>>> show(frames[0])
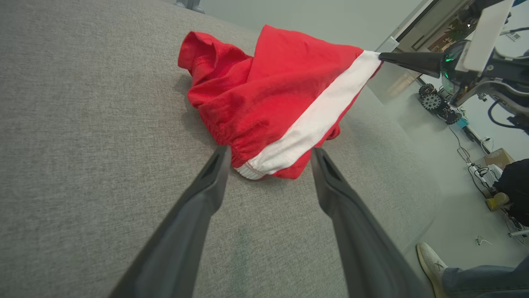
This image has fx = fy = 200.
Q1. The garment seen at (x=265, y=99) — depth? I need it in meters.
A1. 0.164 m.

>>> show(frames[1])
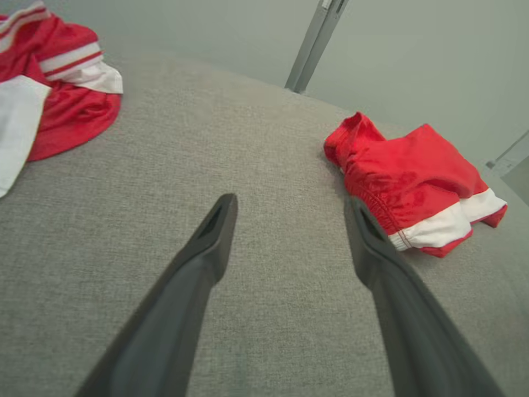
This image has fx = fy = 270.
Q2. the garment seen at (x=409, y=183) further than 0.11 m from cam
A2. Yes.

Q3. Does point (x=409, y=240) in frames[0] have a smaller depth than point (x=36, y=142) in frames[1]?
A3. No.

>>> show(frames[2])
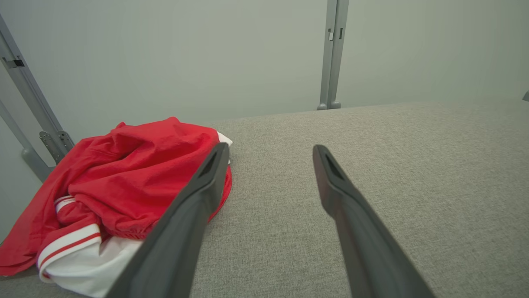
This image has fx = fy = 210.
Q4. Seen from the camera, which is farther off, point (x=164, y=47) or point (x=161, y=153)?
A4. Point (x=164, y=47).

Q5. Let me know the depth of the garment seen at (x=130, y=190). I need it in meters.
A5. 0.189 m.

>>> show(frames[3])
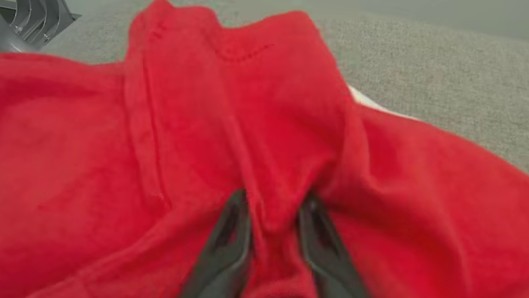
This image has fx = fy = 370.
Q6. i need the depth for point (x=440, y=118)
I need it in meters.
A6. 0.162 m.

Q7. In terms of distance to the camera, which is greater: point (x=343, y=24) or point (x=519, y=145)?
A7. Point (x=343, y=24).

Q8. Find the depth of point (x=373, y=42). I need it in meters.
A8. 0.198 m.

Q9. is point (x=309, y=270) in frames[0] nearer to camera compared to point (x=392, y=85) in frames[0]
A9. Yes.

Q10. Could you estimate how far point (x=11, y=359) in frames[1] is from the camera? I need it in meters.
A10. 0.130 m.

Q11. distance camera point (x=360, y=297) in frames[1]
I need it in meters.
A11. 0.212 m.

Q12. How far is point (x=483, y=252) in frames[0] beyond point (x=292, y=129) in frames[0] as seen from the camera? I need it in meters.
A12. 0.949 m.

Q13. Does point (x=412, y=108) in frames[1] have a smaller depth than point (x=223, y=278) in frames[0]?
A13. No.

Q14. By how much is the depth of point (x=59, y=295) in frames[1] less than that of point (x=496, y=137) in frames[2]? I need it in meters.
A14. 0.176 m.

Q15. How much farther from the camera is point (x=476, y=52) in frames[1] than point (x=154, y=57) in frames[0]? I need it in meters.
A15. 0.516 m.

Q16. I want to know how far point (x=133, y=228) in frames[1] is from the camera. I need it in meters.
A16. 0.185 m.

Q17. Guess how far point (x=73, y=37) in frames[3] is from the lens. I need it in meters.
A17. 0.219 m.

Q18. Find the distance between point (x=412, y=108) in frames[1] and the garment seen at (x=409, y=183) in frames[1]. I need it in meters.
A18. 0.760 m.

